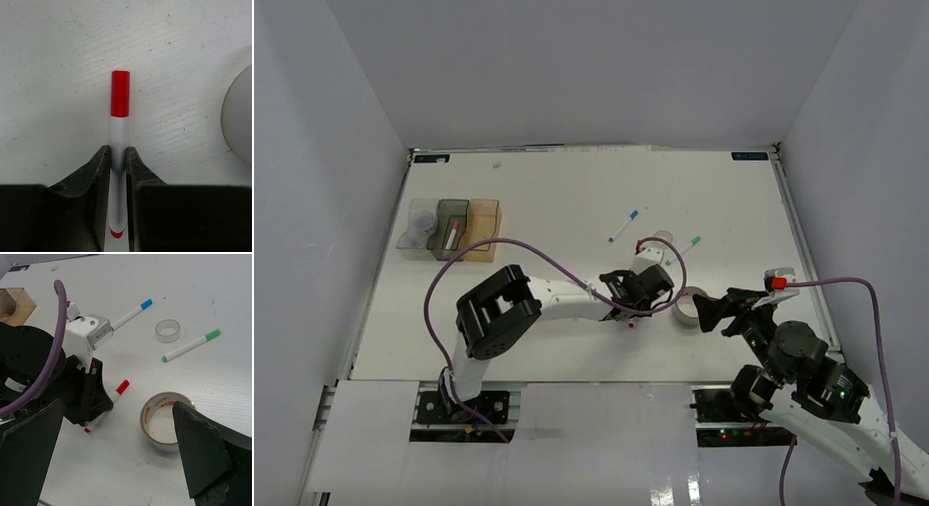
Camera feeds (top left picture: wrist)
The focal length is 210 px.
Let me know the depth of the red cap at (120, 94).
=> 5.4 inches from the camera.
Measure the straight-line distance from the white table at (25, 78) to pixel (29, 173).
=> About 2.7 inches apart.
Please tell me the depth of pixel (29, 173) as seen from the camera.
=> Its depth is about 6.0 inches.
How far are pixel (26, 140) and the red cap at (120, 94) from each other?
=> Around 3.0 inches.
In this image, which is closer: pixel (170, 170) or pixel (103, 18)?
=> Closer: pixel (103, 18)
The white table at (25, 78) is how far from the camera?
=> I'd estimate 5.5 inches.
